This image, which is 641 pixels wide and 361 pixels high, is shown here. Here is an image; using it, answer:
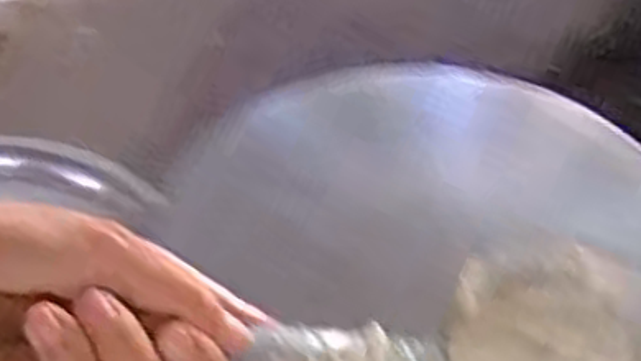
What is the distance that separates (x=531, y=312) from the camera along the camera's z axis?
0.457 m

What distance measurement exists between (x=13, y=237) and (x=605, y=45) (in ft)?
7.095

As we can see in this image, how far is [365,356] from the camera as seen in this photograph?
40.7 cm

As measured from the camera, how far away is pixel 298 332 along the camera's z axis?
1.318ft

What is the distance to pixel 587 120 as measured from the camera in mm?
843

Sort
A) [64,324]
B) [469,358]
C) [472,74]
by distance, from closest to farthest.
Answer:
[64,324] < [469,358] < [472,74]

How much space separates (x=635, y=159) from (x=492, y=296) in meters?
0.420

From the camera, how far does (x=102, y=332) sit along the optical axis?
340mm

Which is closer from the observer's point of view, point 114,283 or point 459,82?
point 114,283

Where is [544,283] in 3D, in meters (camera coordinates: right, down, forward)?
(0.100, 0.046, 0.458)

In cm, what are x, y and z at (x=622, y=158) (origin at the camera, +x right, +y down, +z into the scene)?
(24.1, -1.8, 82.5)

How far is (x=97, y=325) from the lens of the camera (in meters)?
0.339

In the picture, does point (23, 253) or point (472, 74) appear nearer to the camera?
point (23, 253)

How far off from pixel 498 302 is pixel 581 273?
40 mm

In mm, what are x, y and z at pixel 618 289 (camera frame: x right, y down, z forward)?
(129, 47, 446)

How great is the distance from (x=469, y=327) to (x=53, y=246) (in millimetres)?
188

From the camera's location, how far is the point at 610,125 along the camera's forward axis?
2.749 feet

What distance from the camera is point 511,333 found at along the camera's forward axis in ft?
1.439

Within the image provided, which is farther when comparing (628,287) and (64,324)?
(628,287)

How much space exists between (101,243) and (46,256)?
2.0cm

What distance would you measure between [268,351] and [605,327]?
152mm

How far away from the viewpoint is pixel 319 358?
40.0 centimetres

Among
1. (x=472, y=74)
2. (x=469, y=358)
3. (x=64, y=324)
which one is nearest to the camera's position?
(x=64, y=324)
